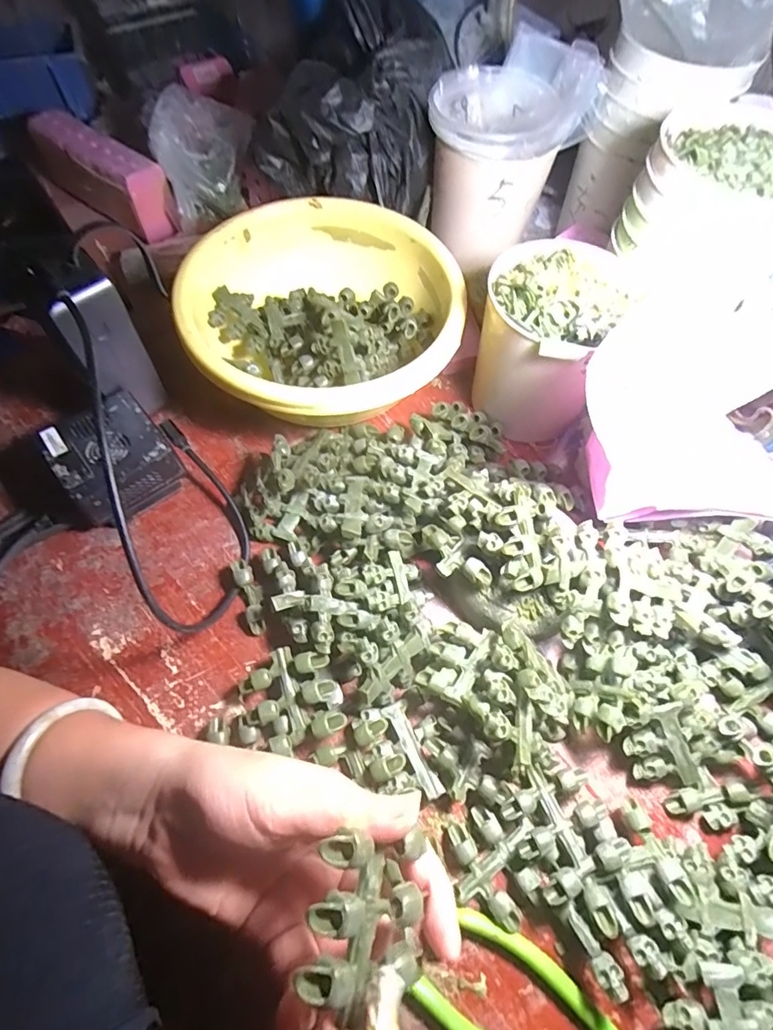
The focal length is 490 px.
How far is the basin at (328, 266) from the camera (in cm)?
41.7
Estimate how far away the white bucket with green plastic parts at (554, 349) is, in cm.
39.7
